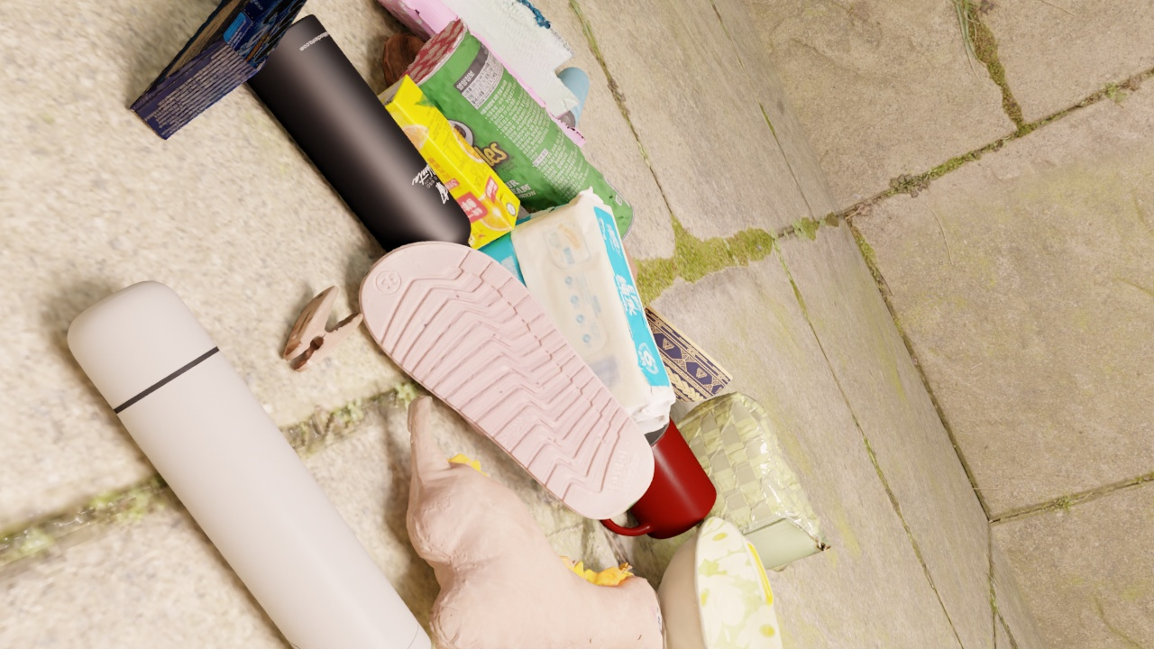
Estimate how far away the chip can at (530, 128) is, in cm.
68.4
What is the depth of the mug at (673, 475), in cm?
70.8
